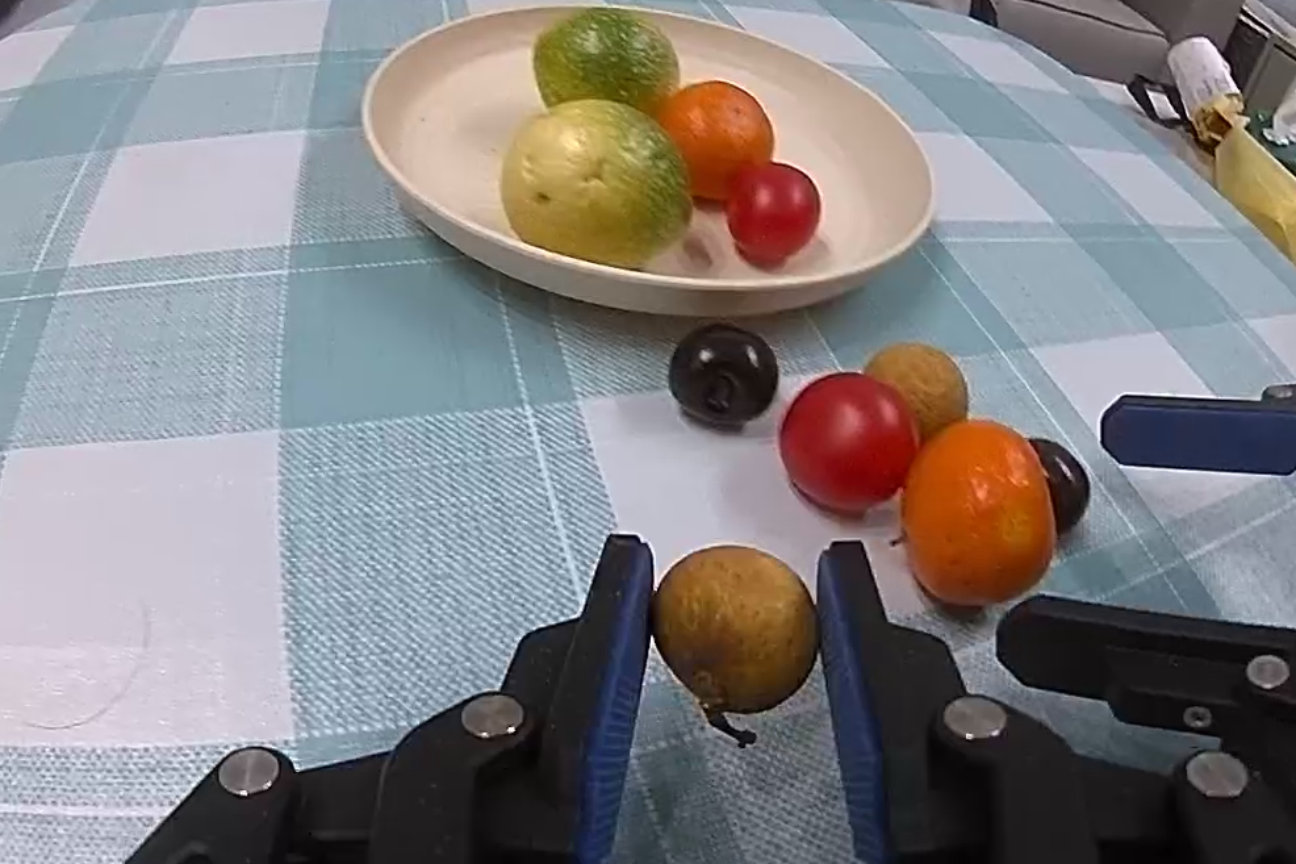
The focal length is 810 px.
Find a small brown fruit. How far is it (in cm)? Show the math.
Location: (734, 627)
Edges: (682, 685), (791, 568)
Size in the image = sqrt((791 - 682)**2 + (685 - 568)**2) = 160 px
Actual size ~ 2.5 cm
Distance = focal length * actual size / size in the image = 810 * 2.5 / 160 = 12.7 cm
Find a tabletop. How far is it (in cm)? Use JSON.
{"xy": [100, 345], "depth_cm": 20.9}
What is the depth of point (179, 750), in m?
0.135
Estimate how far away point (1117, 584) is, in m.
0.238
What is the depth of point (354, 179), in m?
0.304
